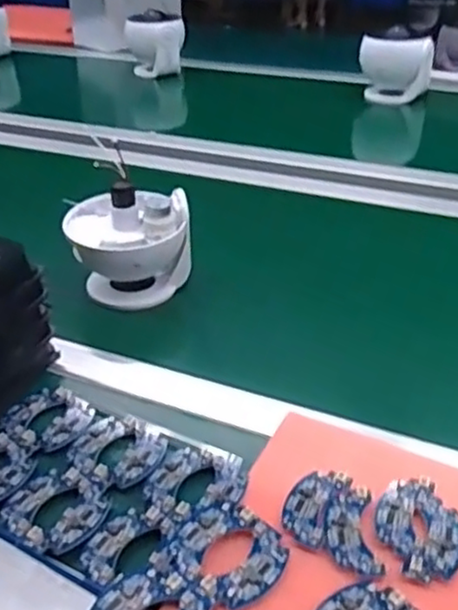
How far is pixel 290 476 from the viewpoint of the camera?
46.1 cm

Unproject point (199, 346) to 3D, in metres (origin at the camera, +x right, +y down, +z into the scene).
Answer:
(-0.032, 0.044, 0.724)

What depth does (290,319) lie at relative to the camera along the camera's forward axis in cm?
73.9

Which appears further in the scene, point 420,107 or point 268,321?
point 420,107

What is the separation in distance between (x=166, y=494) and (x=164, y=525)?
0.090 ft

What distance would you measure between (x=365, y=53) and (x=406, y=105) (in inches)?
4.47

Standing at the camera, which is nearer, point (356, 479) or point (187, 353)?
point (356, 479)

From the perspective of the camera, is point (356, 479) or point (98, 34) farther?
point (98, 34)

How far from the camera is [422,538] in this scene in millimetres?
418

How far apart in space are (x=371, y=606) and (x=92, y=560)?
0.166 metres

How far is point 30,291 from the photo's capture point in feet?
1.773

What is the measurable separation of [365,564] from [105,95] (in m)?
1.404

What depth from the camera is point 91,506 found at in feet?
1.466

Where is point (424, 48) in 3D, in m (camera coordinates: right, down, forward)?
(0.321, -0.422, 1.168)

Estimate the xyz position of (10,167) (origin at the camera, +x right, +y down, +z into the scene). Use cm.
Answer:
(-38.7, -24.3, 121.6)

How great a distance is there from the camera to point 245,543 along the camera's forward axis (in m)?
0.415

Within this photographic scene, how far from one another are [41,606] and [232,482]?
0.476ft

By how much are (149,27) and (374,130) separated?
45.3 centimetres

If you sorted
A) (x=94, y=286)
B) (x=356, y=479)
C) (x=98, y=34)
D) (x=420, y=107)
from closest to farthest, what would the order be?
(x=356, y=479), (x=94, y=286), (x=420, y=107), (x=98, y=34)

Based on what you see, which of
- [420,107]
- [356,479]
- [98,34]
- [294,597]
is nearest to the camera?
[294,597]

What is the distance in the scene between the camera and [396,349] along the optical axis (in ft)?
2.447

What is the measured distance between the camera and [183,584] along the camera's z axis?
38.9 cm

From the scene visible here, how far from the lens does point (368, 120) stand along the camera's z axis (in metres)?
1.248
